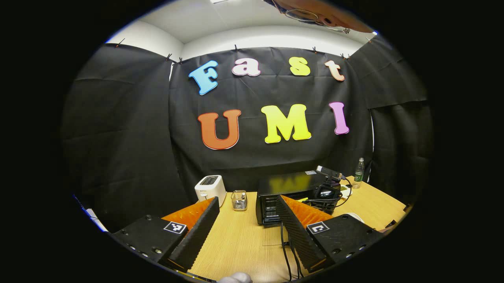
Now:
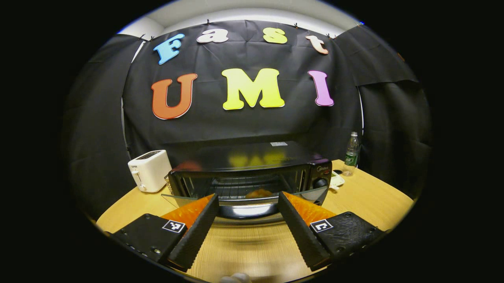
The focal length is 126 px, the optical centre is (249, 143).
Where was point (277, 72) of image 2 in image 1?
[304, 107]
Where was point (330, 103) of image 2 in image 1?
[346, 130]
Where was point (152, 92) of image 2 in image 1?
[200, 124]
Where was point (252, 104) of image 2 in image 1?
[287, 138]
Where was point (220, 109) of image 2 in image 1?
[262, 142]
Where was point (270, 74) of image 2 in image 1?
[299, 109]
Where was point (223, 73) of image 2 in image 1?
[262, 110]
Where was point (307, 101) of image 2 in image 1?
[328, 132]
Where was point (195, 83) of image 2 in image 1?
[240, 119]
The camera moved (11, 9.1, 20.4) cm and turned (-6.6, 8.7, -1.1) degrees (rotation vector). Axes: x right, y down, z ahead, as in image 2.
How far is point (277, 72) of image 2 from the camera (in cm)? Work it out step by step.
Match in image 1: (304, 107)
Lens distortion: too large to triangulate
Estimated depth ~ 57.5 cm
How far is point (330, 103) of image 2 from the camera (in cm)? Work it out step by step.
Match in image 1: (346, 130)
Lens distortion: too large to triangulate
Estimated depth ~ 62.6 cm
